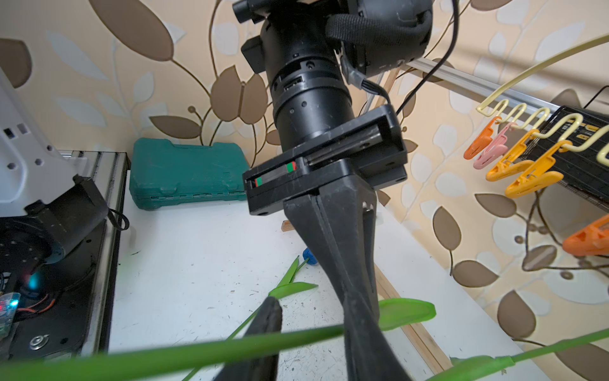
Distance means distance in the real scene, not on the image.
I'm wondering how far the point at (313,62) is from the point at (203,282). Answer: approx 368 mm
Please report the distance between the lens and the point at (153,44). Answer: Maybe 439 mm.
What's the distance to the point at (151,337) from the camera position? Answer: 287 mm or so.
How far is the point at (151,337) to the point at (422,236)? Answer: Close to 662 mm.
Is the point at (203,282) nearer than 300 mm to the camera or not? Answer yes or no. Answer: no
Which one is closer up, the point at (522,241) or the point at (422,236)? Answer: The point at (522,241) sits closer.
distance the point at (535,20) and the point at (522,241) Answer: Roughly 447 mm.
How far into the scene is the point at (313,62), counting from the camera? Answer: Its depth is about 141 mm.
